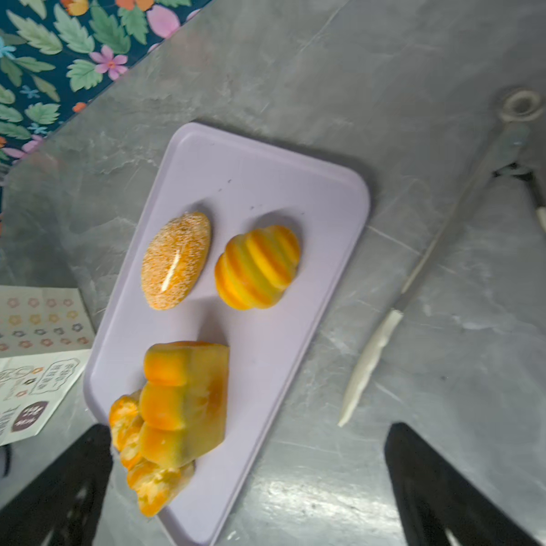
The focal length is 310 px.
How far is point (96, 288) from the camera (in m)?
0.462
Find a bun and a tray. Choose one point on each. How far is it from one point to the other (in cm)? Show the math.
Bun: pixel (176, 255), depth: about 31.1 cm
Tray: pixel (248, 183), depth: about 32.6 cm
Difference across the image: about 10.3 cm
Depth difference = 32.6 - 31.1 = 1.5 cm
Total distance = sqrt(difference across the image^2 + depth difference^2) = sqrt(10.3^2 + 1.5^2) = 10.4 cm
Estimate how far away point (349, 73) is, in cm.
28.4
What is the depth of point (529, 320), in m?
0.195
